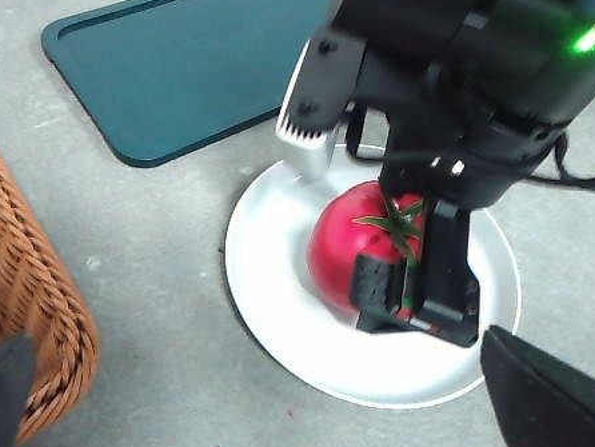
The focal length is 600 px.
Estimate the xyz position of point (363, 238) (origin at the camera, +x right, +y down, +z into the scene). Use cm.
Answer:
(3.6, 0.8, 33.6)

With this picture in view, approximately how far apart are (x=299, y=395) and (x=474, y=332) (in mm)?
113

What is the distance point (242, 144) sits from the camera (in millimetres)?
442

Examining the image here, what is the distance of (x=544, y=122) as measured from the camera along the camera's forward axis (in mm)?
241

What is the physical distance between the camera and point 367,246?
33.3 centimetres

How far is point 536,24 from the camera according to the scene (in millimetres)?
207

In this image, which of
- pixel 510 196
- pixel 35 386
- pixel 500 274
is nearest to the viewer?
pixel 35 386

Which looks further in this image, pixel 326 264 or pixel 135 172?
pixel 135 172

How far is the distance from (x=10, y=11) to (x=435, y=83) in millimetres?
387

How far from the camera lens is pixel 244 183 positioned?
0.423m

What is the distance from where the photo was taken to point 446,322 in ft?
0.915

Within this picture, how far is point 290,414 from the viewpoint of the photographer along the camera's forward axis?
341 mm

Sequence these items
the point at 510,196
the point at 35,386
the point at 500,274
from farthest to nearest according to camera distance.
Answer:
the point at 510,196 → the point at 500,274 → the point at 35,386

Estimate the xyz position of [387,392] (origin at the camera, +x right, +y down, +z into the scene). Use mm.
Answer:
(50, 95, 350)

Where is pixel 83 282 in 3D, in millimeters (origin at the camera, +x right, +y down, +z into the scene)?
(-130, 36, 362)

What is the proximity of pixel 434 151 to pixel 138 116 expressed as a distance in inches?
9.74

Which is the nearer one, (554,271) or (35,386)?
(35,386)

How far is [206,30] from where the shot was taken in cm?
50.0

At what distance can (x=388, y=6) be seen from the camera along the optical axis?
212 mm

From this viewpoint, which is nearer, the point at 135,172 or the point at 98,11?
the point at 135,172

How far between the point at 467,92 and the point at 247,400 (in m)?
0.203

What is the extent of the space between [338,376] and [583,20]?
0.738 ft

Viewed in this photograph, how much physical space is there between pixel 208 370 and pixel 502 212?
0.239m
